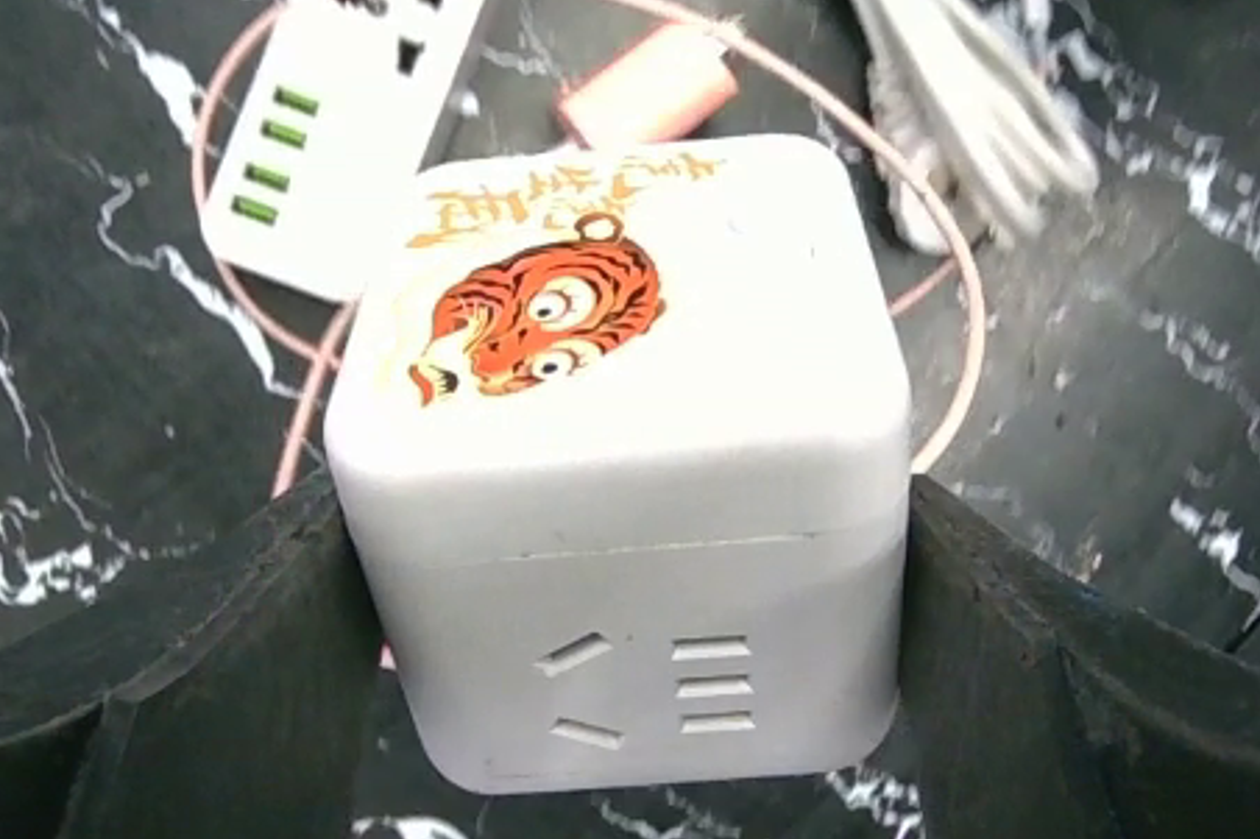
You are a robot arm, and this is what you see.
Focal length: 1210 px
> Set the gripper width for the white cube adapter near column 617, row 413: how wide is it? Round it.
5 cm.
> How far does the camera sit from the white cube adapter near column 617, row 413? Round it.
11 cm.
